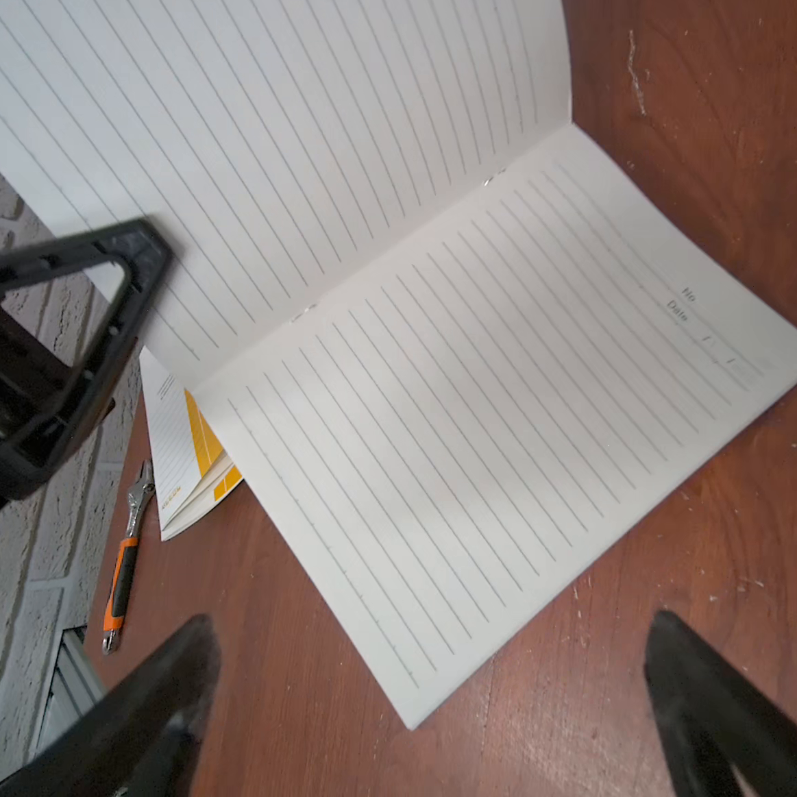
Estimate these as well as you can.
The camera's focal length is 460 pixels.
The sideways direction that takes the gripper away from the page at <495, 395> is left.
To get to the spot where the notebook at <464, 353> is, the page at <495, 395> should go, by the camera's axes, 0.6 inches to the left, 0.7 inches up and 0.0 inches back.
